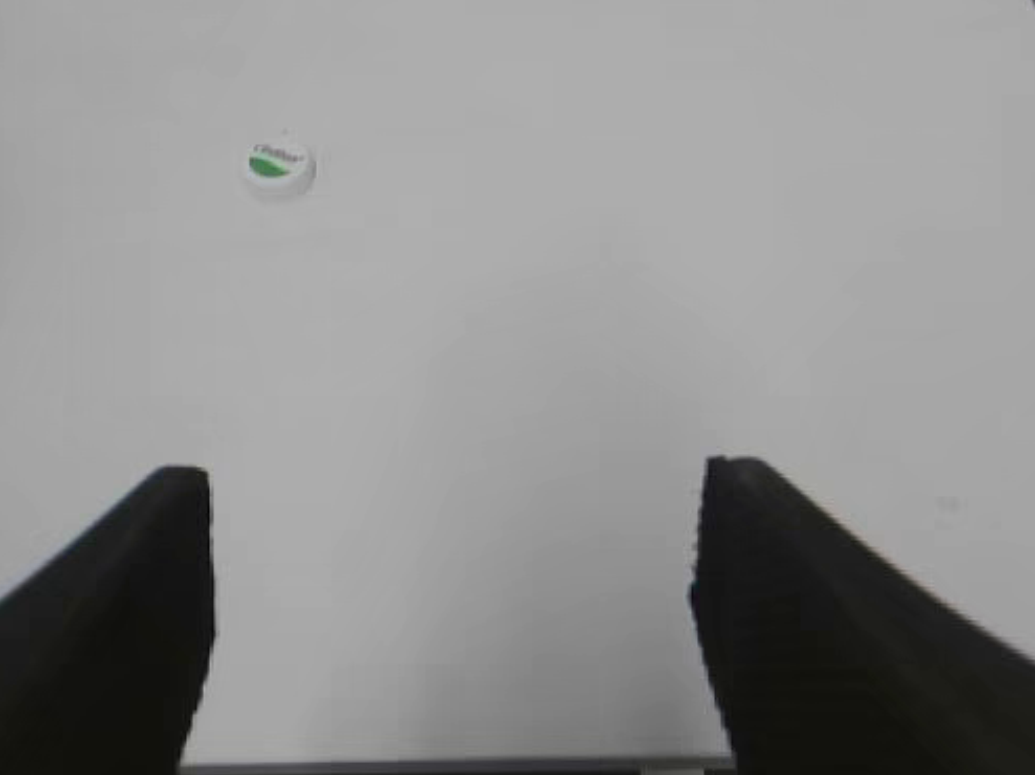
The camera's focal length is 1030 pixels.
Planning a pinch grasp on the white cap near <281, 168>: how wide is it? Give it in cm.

Around 3.0 cm

